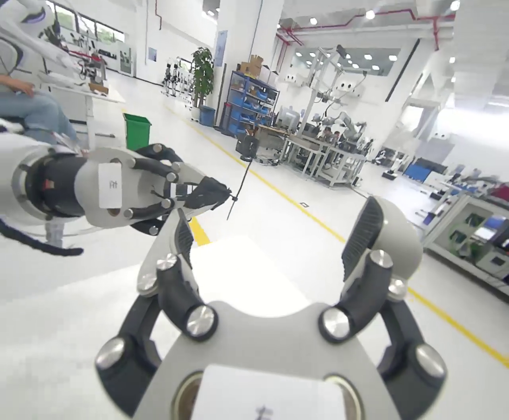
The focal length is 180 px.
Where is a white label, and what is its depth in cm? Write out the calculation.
Location: (110, 172)
Opposite edges: (109, 163), (110, 208)
Size in the image = √((110 − 109)² + (208 − 163)²) = 45 px
Physical size ≈ 3.9 cm
Depth = focal length × physical size ÷ size in the image = 180 × 3.9 ÷ 45 = 15.6 cm
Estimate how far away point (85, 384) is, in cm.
23.4
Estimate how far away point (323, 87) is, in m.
4.196
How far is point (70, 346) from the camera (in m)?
0.260
